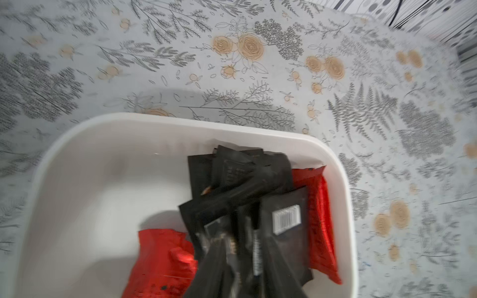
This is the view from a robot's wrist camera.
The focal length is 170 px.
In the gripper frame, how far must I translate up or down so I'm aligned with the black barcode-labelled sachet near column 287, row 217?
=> down: 2.9 cm
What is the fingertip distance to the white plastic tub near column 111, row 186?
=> about 14.5 cm
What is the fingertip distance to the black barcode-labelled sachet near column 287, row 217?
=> about 6.7 cm
